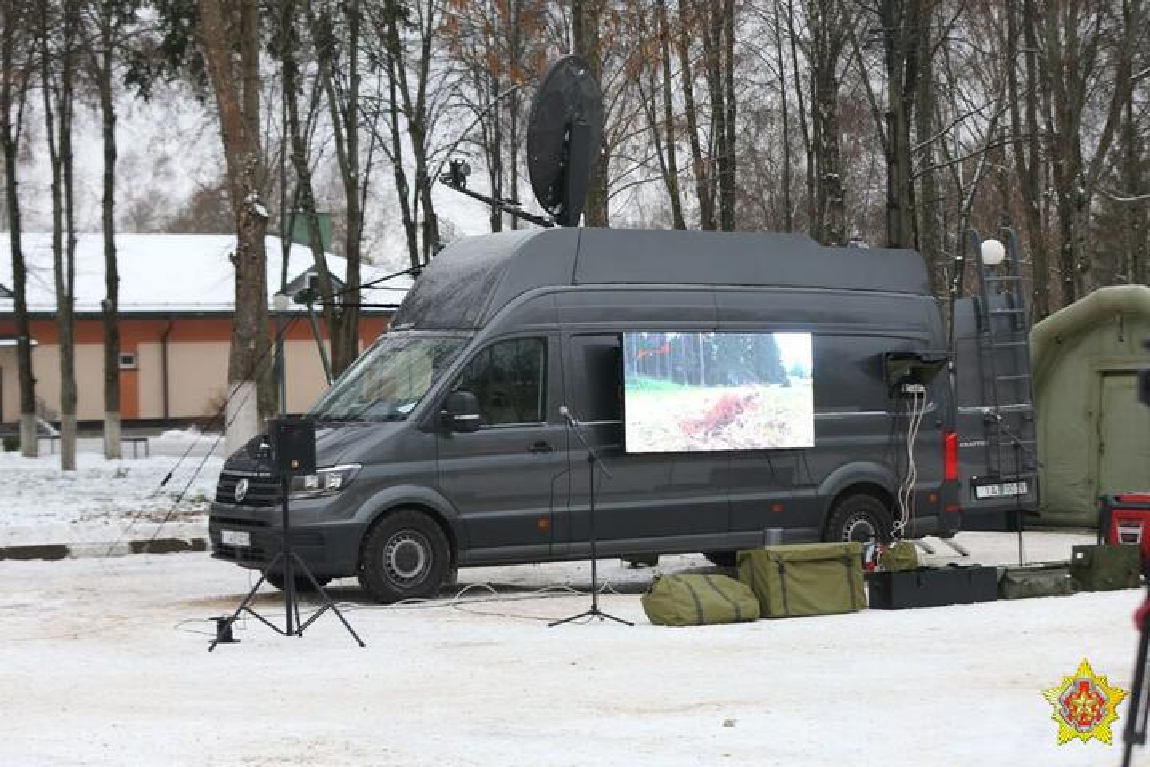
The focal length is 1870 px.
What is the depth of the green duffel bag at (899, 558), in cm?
1440.6
